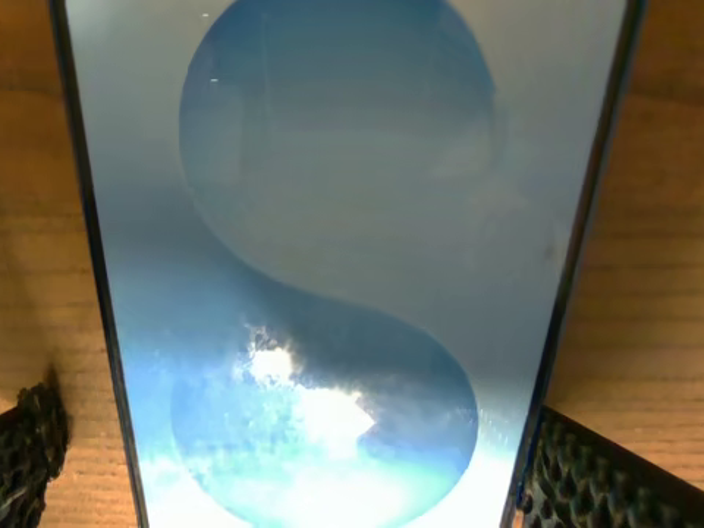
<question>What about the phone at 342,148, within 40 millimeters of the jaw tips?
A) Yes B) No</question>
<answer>B</answer>
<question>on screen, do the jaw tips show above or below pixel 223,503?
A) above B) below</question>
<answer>A</answer>
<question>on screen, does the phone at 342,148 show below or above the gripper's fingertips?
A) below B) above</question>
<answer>B</answer>
